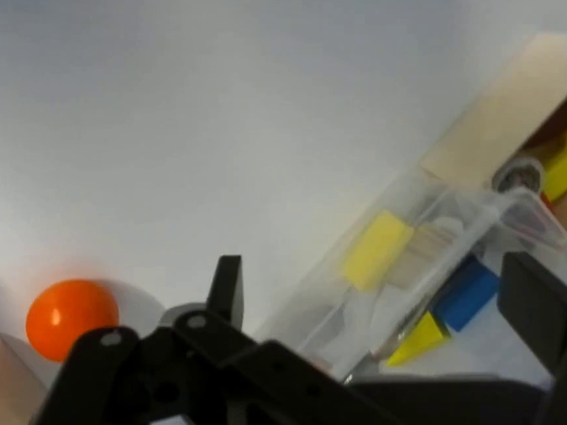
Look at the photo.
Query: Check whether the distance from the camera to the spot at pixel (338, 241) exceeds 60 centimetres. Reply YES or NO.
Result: NO
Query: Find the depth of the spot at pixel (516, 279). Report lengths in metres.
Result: It's about 0.149 metres away.
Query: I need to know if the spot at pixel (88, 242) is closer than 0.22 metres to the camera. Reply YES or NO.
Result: NO
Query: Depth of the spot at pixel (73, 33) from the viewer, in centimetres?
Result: The spot at pixel (73, 33) sits about 26.2 centimetres away.
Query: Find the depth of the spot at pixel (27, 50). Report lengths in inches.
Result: Somewhere near 10.2 inches.
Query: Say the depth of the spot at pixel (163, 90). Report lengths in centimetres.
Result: 29.2 centimetres, roughly.
